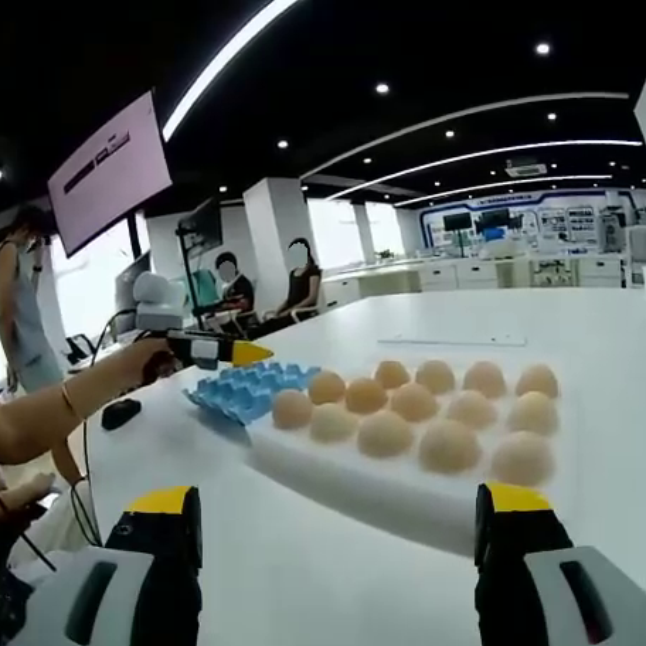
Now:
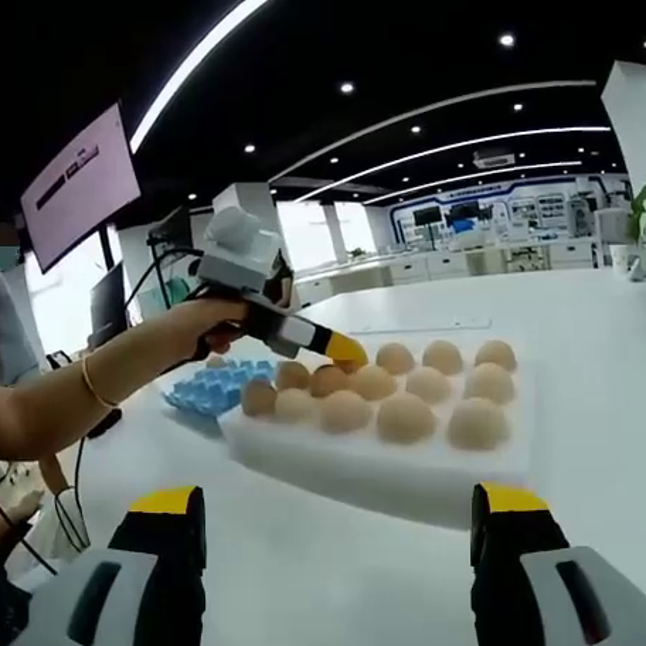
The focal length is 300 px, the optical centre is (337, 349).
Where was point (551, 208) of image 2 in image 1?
[581, 221]
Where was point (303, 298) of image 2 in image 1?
[330, 297]
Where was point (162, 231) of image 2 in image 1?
[191, 222]
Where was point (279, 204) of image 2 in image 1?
[310, 201]
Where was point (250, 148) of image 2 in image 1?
[283, 143]
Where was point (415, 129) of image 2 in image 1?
[449, 133]
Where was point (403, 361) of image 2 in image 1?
[444, 381]
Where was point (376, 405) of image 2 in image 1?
[418, 429]
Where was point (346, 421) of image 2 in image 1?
[386, 443]
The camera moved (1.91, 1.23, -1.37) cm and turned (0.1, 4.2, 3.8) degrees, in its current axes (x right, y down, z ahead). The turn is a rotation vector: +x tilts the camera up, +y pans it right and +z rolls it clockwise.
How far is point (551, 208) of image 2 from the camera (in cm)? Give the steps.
In image 1: (581, 221)
Lens distortion: too large to triangulate
Estimated depth ≈ 457.5 cm
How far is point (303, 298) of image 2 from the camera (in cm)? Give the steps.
In image 1: (330, 297)
Lens distortion: small
Corrected for the turn = (330, 297) rotated by (-0.1, -4.2, -3.8) degrees = (305, 299)
Shift in x = 305 - 303 = 2 px, too small to triangulate
Estimated depth ≈ 375.6 cm
